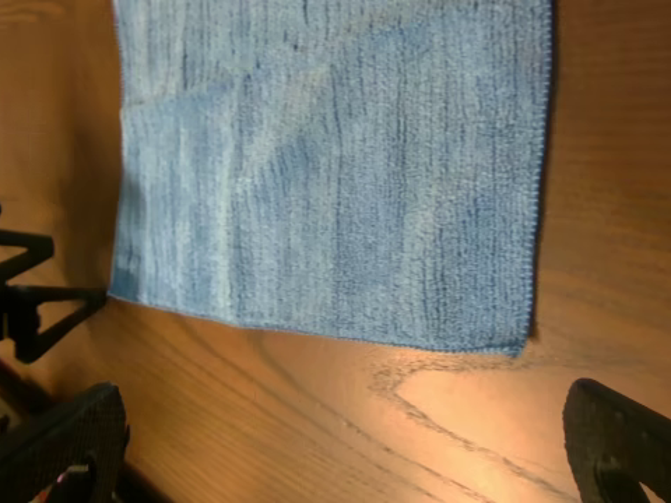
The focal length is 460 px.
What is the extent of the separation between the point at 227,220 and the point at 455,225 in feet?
0.50

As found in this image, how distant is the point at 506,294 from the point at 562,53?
9.7cm

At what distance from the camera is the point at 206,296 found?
0.31 metres

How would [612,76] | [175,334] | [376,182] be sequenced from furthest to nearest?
[175,334] > [376,182] > [612,76]

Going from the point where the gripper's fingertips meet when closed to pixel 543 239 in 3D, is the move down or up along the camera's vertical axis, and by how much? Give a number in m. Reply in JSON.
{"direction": "up", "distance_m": 0.039}

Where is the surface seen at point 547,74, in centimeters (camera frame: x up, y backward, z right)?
(6.9, -17.5, 8.3)

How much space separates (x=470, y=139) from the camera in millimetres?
196

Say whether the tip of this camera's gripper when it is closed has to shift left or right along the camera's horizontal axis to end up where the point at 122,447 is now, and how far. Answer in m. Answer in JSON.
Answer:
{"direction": "left", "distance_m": 0.046}

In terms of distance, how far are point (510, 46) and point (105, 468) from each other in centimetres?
19.6

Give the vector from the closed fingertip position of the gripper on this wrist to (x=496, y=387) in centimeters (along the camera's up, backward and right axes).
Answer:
(-2.4, -9.9, 6.9)

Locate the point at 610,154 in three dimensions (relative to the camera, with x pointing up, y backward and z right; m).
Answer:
(0.036, -0.166, 0.101)

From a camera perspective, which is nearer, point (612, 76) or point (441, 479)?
point (612, 76)

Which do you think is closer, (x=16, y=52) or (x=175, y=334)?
(x=175, y=334)

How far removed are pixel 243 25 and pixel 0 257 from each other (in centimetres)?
40.8

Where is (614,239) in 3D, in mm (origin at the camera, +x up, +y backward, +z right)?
(4, -166, 103)

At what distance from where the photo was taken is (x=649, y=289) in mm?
160

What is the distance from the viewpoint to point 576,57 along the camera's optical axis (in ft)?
0.56

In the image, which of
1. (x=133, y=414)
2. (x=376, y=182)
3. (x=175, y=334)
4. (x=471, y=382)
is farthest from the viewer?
(x=133, y=414)

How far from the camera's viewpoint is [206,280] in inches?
12.04

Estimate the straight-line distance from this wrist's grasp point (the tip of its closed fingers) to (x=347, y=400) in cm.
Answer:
15.4

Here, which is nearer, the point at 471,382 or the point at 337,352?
the point at 471,382

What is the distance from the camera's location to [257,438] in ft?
0.93

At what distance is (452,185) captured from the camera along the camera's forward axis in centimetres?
20.1

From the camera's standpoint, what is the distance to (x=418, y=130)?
210 mm

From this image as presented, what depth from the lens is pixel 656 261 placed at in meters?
0.16

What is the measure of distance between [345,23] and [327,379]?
18.9 centimetres

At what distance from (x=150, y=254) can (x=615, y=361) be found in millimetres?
305
